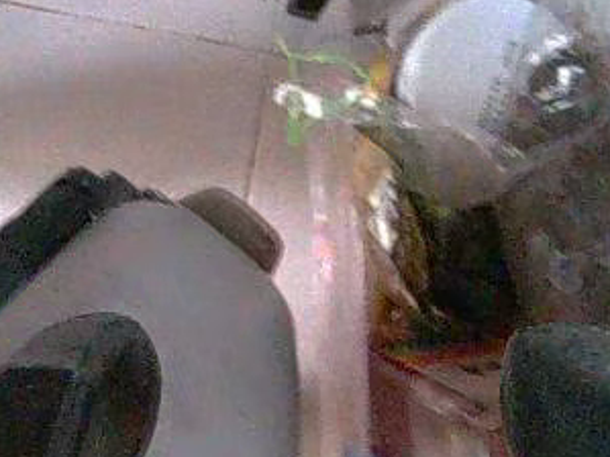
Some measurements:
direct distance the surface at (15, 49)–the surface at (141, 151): 10.7cm
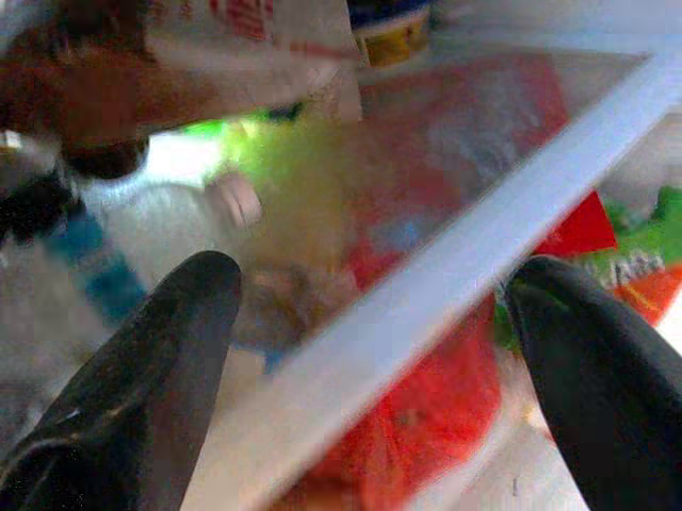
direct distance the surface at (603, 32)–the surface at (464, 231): 24.8cm
